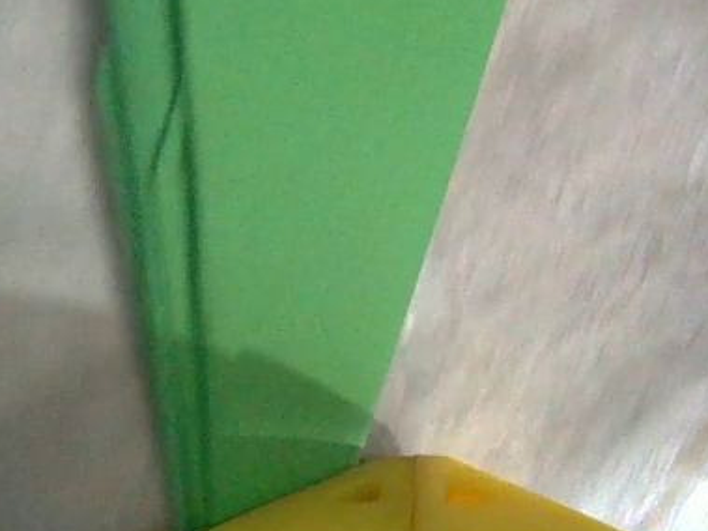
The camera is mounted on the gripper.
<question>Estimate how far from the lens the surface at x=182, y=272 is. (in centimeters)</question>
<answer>approximately 6.7 cm</answer>
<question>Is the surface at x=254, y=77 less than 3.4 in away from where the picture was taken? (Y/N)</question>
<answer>Y</answer>
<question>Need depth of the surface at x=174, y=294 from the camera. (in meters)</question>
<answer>approximately 0.068 m</answer>
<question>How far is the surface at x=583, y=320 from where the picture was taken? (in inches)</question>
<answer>approximately 4.3 in</answer>
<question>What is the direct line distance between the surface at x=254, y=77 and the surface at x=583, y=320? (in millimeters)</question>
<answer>approximately 67 mm</answer>
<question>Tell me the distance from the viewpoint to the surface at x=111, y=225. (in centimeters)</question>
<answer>approximately 6.3 cm</answer>
